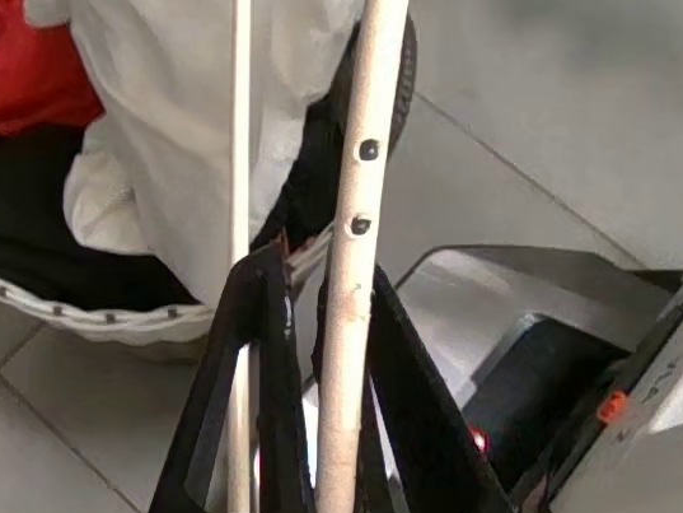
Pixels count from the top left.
Prompt: Judge whether the spot at 483,214 lies more than 2000 mm away from the camera. Yes or no?
Response: no

Prompt: The spot at 572,127 vs the spot at 527,435: is the first one farther from the camera? Yes or no?
Response: yes

Prompt: distance camera the spot at 69,390
Response: 883 mm

Prompt: What's the range from the camera to the spot at 542,157?
Response: 1108 mm

Prompt: distance camera the spot at 449,217
Response: 1048 mm

Prompt: Calculate the distance from the spot at 483,214 to the spot at 572,127.
Response: 183 mm

Prompt: I'd like the distance from the camera to the spot at 396,223.
Response: 1032 mm

